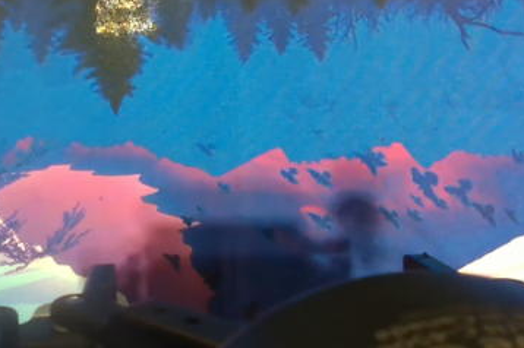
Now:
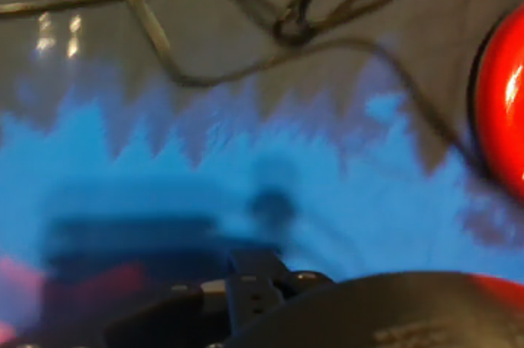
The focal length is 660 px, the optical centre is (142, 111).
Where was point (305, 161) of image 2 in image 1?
[424, 38]
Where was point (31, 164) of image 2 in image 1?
[172, 77]
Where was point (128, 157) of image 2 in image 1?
[256, 58]
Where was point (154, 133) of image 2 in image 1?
[277, 34]
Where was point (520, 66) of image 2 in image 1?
out of view
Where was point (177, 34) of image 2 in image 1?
out of view
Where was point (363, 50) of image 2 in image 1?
out of view
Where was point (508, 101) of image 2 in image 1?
out of view
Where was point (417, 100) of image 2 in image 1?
out of view
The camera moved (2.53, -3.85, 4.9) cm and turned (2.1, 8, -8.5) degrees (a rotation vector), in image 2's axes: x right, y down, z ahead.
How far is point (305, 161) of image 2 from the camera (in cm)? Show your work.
In image 1: (424, 38)
Lens distortion: small
Without the rotation = (424, 38) rotated by (-2.1, -8, 8.5) degrees = (326, 99)
Disparity in y = 99 - 161 = -62 px
Pixels from centre = 99 - 111 = -12 px
Depth = (focal length × move down - pixels from centre × move ahead) / disparity = (660 × (-3.85) - (-12) × 4.9) / (-62) = (-2541 - (-58.8)) / (-62) = -2482.2 / (-62) = 40.0 cm
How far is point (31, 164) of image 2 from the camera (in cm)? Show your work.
In image 1: (172, 77)
Lens distortion: small
Without the rotation = (172, 77) rotated by (-2.1, -8, 8.5) degrees = (83, 99)
Disparity in y = 99 - 164 = -65 px
Pixels from centre = 99 - 111 = -12 px
Depth = (focal length × move down - pixels from centre × move ahead) / disparity = (660 × (-3.85) - (-12) × 4.9) / (-65) = (-2541 - (-58.8)) / (-65) = -2482.2 / (-65) = 38.2 cm
